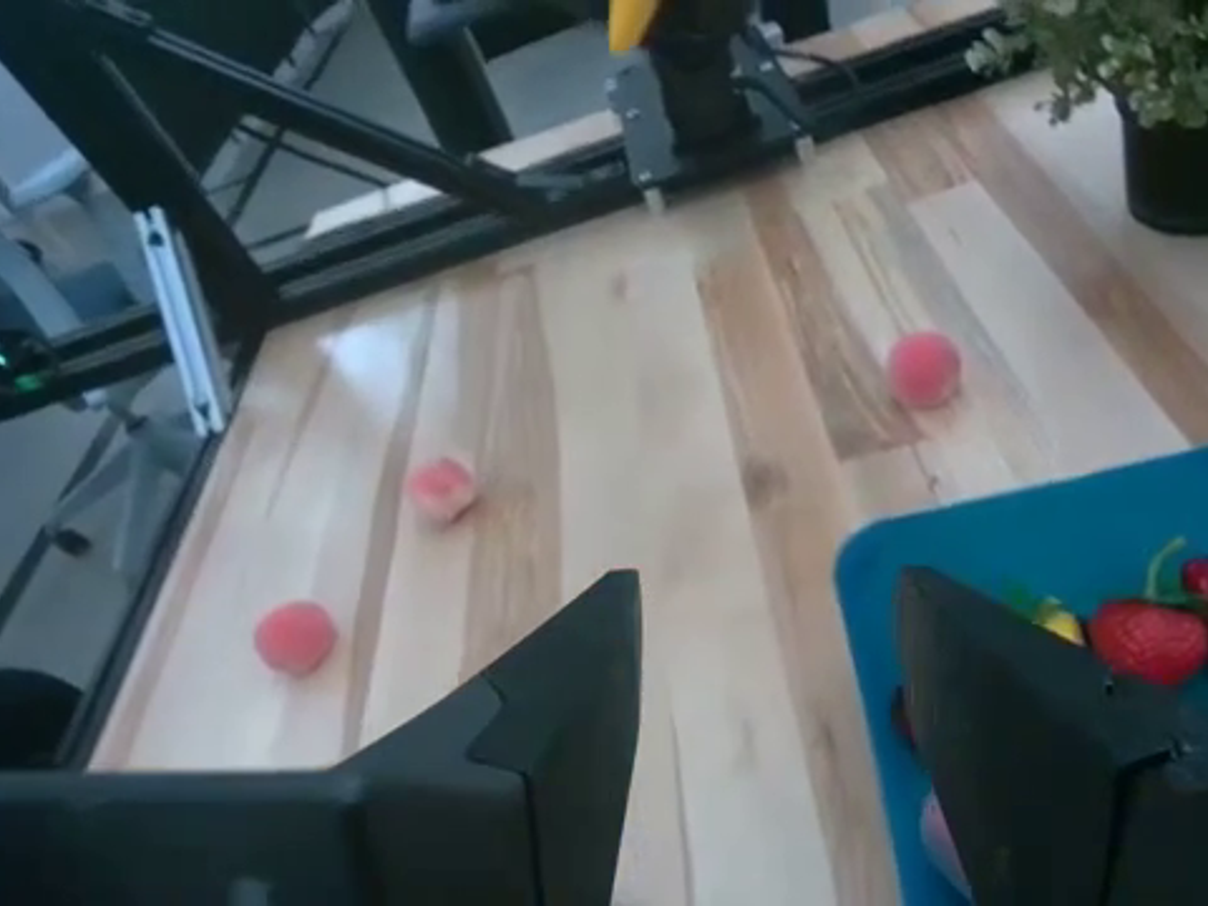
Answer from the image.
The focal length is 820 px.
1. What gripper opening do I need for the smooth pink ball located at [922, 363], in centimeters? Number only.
3.2
